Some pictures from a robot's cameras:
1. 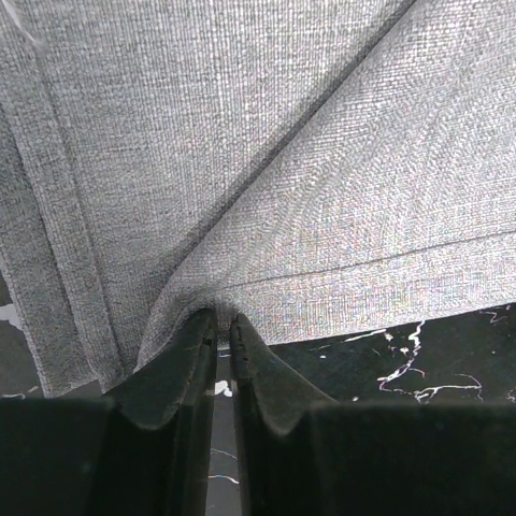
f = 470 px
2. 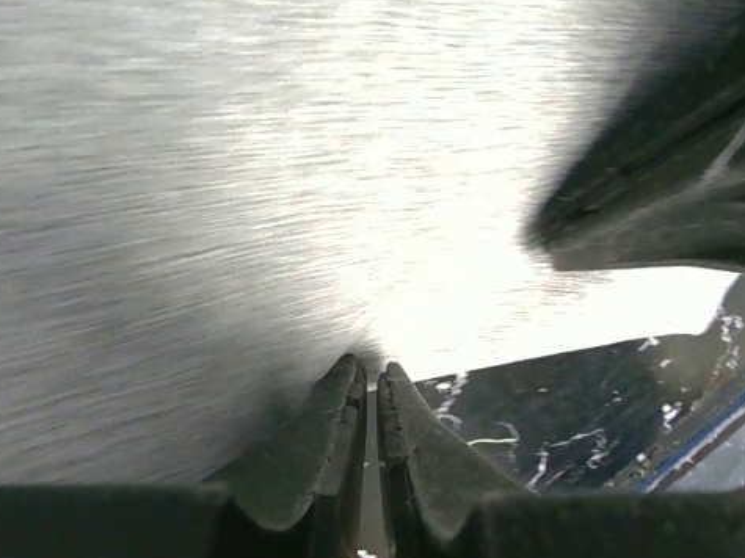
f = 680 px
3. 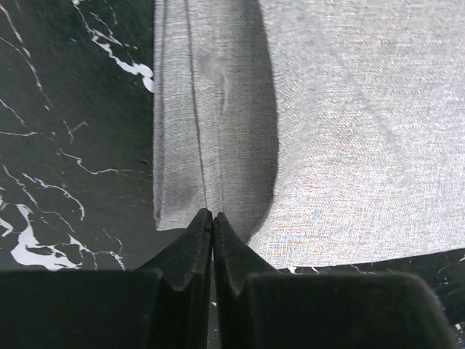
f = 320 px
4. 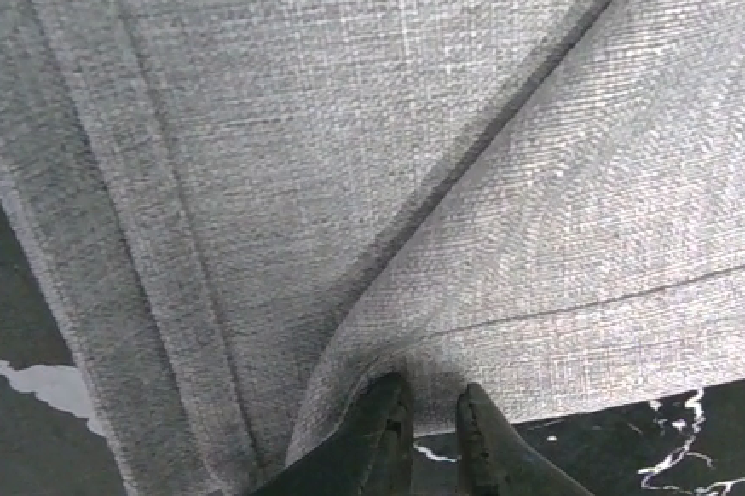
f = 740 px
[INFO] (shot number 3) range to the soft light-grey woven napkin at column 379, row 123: 17.0 centimetres
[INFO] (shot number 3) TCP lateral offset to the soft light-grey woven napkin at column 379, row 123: 9.1 centimetres to the right
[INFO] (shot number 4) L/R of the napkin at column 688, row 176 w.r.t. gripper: right
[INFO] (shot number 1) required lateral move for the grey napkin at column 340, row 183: right
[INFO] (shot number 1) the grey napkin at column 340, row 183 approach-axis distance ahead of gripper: 1.6 centimetres
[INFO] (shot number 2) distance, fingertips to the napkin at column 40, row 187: 8.3 centimetres
